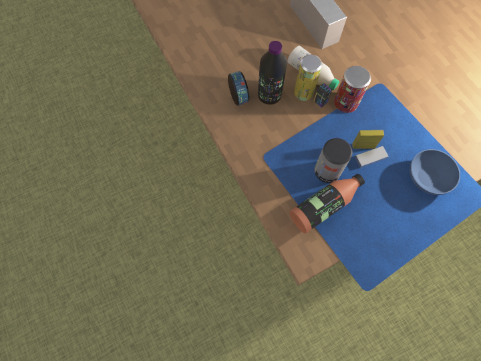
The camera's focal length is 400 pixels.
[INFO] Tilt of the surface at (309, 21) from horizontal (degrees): 90°
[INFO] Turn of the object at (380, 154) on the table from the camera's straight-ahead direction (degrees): 70°
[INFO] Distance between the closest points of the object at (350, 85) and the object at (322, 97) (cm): 1.7 cm
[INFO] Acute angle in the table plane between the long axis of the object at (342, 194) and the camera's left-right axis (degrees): 35°
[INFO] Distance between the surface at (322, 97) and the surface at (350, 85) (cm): 9.4 cm
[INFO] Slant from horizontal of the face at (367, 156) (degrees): 0°
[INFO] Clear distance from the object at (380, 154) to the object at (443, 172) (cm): 5.4 cm
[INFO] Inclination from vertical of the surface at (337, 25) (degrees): 1°
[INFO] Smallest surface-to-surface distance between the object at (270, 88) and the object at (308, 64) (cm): 3.3 cm
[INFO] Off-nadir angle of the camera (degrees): 21°
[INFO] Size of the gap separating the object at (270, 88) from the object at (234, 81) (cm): 3.4 cm
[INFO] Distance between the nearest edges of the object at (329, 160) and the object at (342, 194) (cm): 0.6 cm
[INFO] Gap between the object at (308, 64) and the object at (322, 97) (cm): 1.0 cm
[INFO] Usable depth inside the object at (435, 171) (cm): 3.7 cm
